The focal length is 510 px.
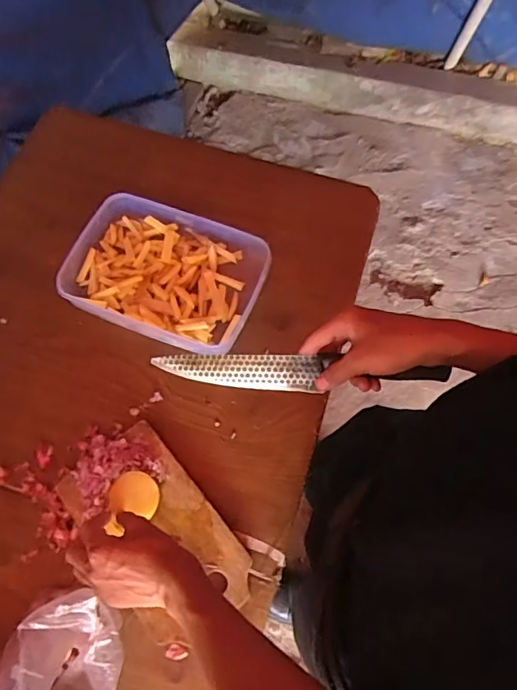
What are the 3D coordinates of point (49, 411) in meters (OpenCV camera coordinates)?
(-0.284, 0.090, 0.691)

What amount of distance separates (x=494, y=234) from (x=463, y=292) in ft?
0.94

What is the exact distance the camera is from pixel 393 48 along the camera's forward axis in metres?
1.91

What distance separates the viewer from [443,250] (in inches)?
68.18

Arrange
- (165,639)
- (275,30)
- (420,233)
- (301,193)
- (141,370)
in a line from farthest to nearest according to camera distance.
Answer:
(275,30) → (420,233) → (301,193) → (141,370) → (165,639)

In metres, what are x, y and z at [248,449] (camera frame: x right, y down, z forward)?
(-0.013, 0.136, 0.663)

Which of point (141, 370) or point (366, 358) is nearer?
point (366, 358)

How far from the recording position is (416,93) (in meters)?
1.86

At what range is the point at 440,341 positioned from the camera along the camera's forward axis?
0.41 metres

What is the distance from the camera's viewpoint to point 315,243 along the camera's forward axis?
0.79 meters

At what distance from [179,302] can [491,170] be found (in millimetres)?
1667

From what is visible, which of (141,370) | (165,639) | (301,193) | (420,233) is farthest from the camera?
(420,233)

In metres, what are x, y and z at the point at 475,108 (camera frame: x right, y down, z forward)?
(0.800, -0.873, 1.876)

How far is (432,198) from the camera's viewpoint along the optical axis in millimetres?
1864

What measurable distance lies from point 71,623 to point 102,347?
1.214ft

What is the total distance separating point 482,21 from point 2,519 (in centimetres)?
188.7

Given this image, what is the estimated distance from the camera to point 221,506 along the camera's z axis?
2.082ft

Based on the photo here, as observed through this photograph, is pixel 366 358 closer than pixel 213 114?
Yes

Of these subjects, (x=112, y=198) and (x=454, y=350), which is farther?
(x=112, y=198)

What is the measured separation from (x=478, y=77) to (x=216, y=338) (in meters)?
1.79

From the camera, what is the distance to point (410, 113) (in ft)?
6.37

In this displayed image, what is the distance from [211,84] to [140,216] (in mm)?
1584

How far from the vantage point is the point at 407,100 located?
1896 mm
